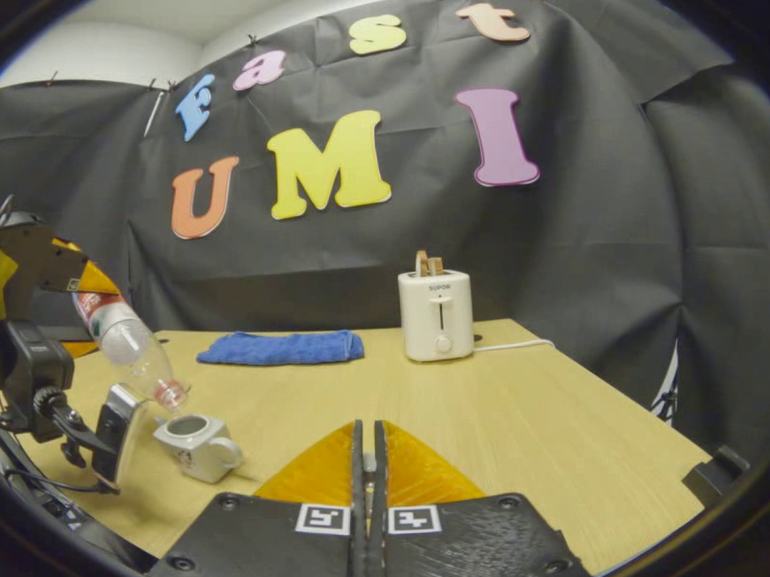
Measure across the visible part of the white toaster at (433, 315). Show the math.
True size ≈ 11.7 cm
Endpoints: (401, 318), (471, 312)
Size in pixels = √((471 − 401)² + (318 − 312)²) = 70 px
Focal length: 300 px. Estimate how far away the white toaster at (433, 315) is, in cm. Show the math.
Distance from the camera = focal length × true size ÷ size in pixels = 300 × 11.7 ÷ 70 = 50.1 cm
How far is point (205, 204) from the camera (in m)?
0.86
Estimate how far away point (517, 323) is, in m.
0.68
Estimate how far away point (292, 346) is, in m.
0.60
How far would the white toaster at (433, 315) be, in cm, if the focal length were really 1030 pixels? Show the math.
Distance from the camera = focal length × true size ÷ size in pixels = 1030 × 11.7 ÷ 70 = 172.2 cm
